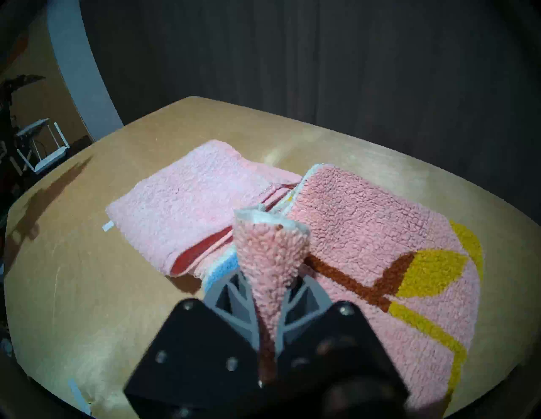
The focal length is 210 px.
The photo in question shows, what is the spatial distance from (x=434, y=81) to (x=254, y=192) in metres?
0.78

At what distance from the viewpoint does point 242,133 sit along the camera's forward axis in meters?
0.38

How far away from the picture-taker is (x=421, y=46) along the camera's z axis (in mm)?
523

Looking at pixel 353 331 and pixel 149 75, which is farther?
pixel 149 75

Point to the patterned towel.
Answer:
(271,257)

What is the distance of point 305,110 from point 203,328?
109.9cm

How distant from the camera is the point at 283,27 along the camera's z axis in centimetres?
78.5

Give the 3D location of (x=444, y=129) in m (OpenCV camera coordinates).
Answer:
(0.640, -0.285, 0.638)

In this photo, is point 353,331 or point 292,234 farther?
point 292,234

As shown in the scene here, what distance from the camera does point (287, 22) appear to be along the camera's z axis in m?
0.76

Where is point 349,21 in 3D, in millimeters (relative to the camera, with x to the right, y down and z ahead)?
(300, -679, 624)

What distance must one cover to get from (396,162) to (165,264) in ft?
1.05

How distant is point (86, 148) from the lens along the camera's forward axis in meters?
0.43

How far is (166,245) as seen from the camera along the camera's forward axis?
0.17m

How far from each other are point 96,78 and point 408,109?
1.58 metres

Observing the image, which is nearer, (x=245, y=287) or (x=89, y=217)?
(x=245, y=287)

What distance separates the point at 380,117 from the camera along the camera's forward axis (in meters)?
0.79

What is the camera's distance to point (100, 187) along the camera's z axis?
0.32 m
